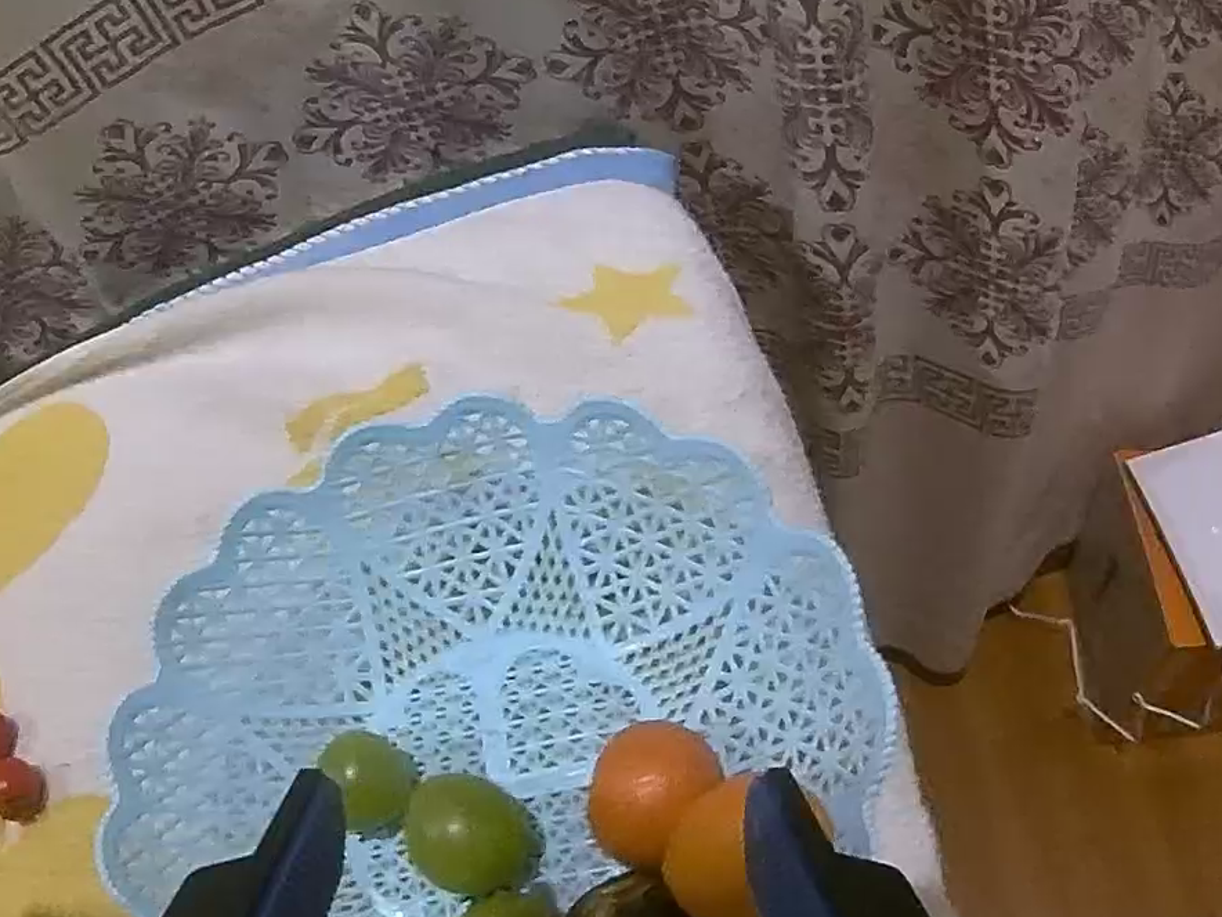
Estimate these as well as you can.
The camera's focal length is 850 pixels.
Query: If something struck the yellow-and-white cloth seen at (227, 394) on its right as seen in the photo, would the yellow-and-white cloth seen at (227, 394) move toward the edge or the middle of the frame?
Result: the edge
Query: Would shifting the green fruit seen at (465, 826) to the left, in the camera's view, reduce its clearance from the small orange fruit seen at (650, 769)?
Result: no
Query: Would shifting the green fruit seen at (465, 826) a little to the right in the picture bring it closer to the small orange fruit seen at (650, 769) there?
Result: yes
